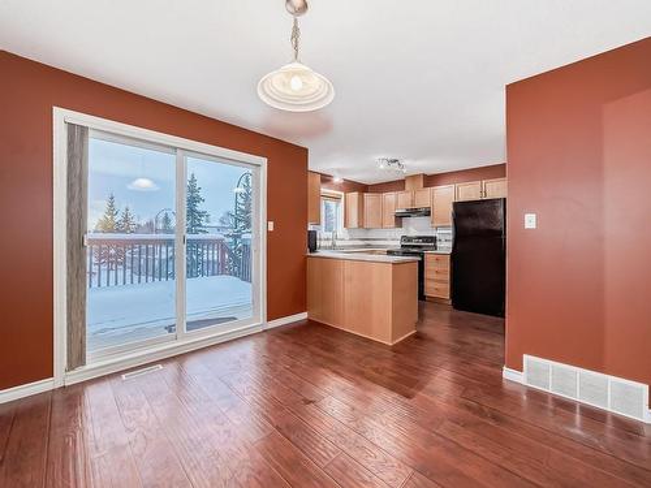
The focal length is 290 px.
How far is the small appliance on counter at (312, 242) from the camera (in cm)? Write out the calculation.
Opposite edges: (312, 229), (312, 252)
True size: about 36.9 cm
Size in pixels = 252 - 229 = 23 px
Depth = focal length * true size / size in pixels = 290 * 36.9 / 23 = 465.3 cm
